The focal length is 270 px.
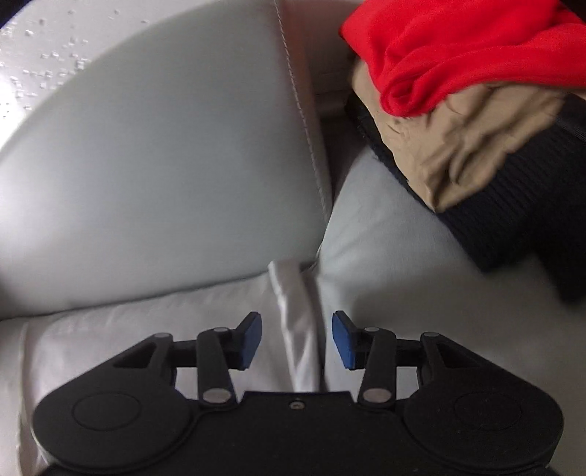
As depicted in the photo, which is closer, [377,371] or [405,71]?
[377,371]

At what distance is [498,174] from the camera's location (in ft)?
0.319

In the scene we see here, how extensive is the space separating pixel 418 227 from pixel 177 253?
196 millimetres

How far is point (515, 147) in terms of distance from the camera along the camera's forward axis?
0.282ft

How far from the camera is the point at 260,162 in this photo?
192 millimetres

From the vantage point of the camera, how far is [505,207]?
98mm

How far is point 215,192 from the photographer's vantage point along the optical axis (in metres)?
0.202

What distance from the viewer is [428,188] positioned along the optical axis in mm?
119

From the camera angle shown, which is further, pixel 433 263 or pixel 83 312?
pixel 83 312

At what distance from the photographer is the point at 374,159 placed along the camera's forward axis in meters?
0.192

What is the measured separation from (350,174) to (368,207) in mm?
39

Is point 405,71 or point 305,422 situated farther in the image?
point 405,71

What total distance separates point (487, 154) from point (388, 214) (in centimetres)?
7.8

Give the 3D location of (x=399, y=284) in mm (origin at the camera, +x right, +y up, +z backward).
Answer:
(55, -17, -143)

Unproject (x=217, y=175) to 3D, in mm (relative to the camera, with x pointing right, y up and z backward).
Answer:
(-63, 60, -195)

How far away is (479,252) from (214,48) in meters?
0.215

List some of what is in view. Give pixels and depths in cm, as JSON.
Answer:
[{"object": "dark knit", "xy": [513, 220], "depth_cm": 9.6}]

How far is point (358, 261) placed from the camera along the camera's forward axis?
17.3cm
